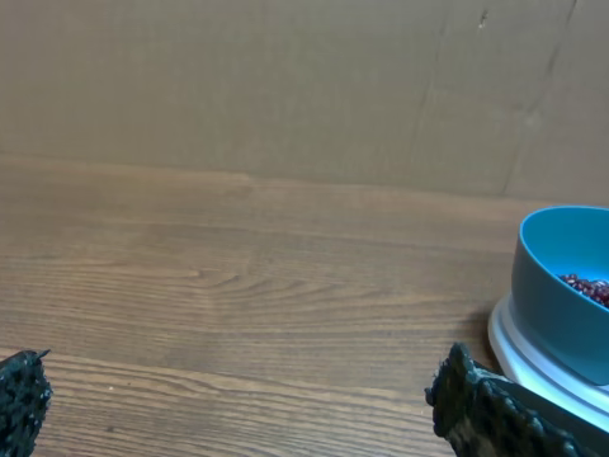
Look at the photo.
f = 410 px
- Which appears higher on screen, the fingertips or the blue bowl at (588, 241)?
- The blue bowl at (588, 241).
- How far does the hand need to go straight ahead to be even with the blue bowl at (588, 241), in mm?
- 227 mm.
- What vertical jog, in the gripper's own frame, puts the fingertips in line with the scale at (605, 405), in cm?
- 13.7 cm down.
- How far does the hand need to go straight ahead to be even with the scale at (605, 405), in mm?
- 109 mm.
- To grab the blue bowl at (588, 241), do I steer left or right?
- Right.
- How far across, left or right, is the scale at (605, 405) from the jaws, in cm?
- 22.1 cm right.
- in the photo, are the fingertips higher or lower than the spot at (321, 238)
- Lower.
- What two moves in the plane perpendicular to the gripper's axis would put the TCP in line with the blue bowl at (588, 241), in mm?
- 278 mm right, 85 mm down.
